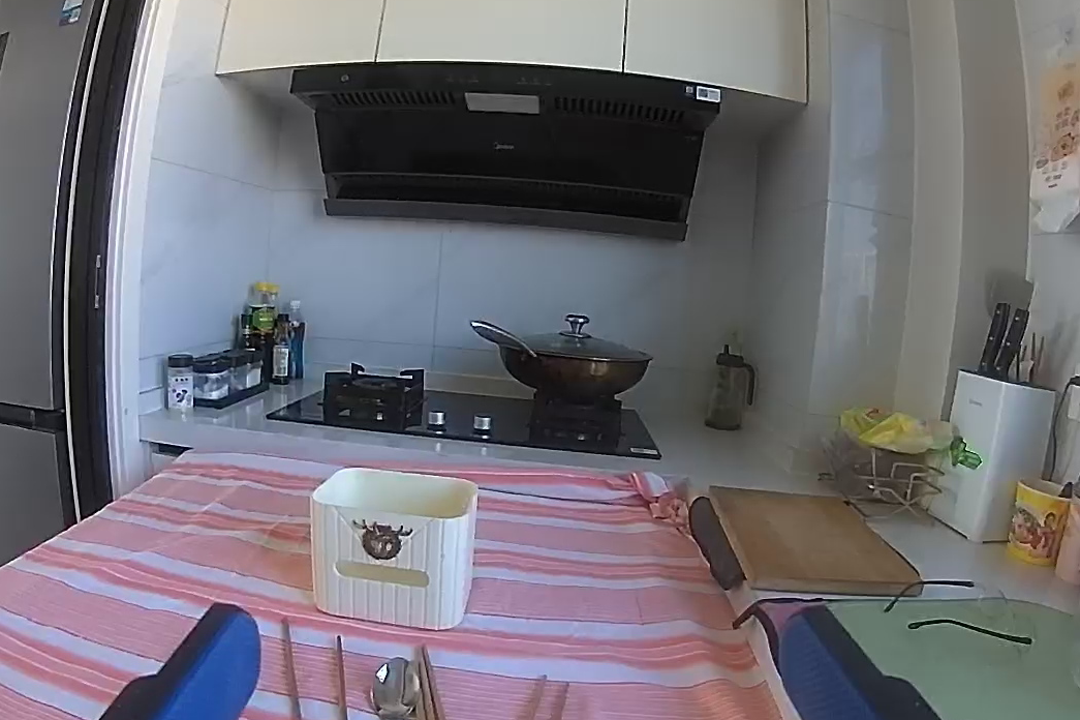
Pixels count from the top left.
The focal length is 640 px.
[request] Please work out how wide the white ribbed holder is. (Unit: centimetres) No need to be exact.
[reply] 16 cm
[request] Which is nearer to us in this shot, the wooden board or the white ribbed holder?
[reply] the white ribbed holder
